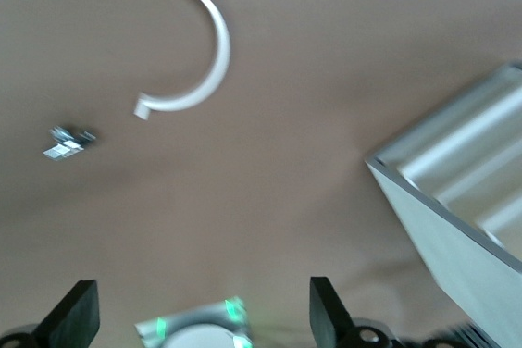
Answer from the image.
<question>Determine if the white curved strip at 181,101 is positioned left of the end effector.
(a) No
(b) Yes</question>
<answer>b</answer>
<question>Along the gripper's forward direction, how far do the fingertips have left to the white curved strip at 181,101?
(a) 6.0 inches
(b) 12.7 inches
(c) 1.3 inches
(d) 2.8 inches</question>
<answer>b</answer>
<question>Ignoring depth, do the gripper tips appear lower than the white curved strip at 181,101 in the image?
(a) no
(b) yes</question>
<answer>b</answer>
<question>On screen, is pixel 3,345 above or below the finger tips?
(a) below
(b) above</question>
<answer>a</answer>
